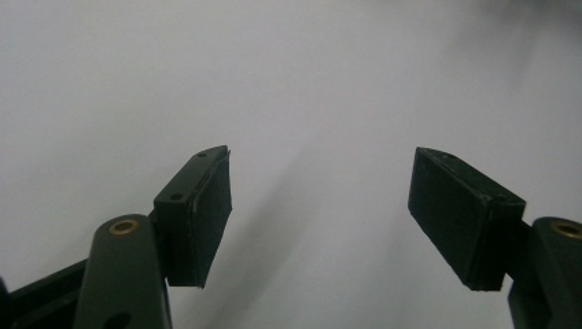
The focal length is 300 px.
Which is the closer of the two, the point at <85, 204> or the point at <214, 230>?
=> the point at <214, 230>
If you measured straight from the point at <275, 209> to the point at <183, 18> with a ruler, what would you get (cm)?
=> 14.9 centimeters
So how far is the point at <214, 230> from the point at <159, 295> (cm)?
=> 3.6 centimeters
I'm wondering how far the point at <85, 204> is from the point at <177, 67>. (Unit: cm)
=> 9.4 centimeters
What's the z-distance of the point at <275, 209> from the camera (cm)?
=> 15.1 centimeters
